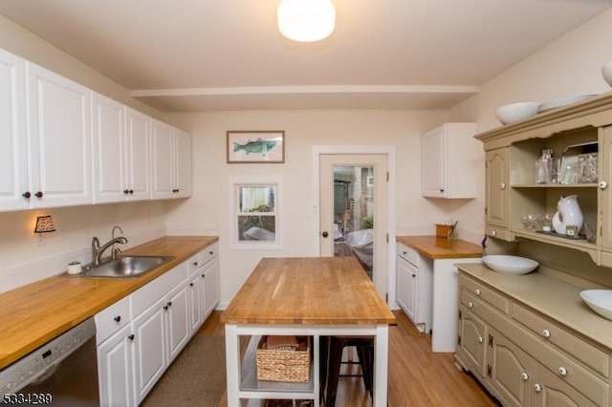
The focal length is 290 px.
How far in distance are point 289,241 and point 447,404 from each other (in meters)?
2.22

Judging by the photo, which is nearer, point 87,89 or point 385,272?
point 87,89

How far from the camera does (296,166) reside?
3592 mm

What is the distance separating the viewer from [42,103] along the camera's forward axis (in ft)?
5.14

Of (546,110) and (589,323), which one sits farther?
(546,110)

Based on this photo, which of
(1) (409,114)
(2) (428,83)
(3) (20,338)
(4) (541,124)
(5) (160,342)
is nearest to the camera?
(3) (20,338)

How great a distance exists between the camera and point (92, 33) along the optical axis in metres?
1.95

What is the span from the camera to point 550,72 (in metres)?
2.14

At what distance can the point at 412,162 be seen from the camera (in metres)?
3.60

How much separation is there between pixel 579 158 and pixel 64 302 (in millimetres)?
3018

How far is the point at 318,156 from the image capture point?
3578mm

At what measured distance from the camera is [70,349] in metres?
1.33

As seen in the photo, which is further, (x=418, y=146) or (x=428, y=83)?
(x=418, y=146)

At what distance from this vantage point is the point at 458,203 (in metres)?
3.36

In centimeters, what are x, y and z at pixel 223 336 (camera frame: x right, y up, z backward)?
(-86, -139, -300)

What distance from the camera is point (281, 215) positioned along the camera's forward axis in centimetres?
362

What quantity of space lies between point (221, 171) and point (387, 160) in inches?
82.1

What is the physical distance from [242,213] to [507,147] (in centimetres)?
282

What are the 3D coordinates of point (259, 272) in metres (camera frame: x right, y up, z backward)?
(-0.35, -0.53, -2.19)

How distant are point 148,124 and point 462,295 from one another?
311 centimetres

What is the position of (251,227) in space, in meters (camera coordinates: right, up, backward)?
(-0.69, -0.31, -3.70)

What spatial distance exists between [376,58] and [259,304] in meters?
2.06

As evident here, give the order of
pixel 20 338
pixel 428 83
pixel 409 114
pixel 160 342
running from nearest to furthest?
pixel 20 338, pixel 160 342, pixel 428 83, pixel 409 114
